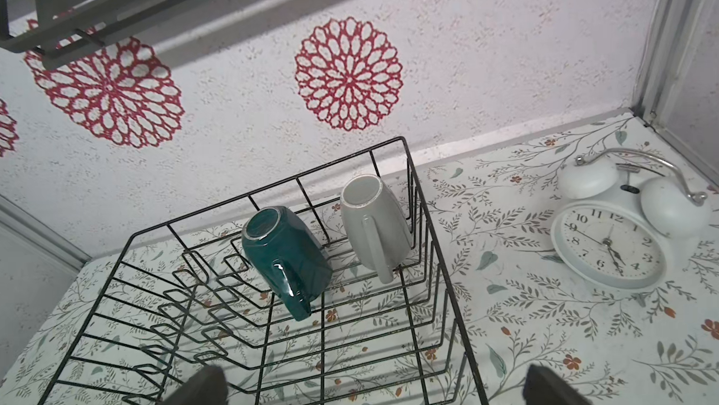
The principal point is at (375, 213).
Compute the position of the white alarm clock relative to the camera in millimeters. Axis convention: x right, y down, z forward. 231, 32, 306
